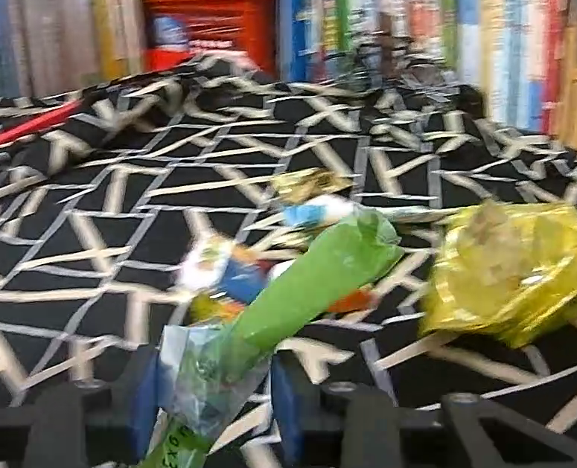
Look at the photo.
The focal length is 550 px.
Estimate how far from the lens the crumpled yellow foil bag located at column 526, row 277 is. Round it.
31cm
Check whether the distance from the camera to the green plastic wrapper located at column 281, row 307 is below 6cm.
no
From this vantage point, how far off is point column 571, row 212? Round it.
36cm
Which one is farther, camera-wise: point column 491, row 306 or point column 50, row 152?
point column 50, row 152
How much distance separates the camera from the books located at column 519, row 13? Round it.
52cm
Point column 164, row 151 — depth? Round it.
57cm
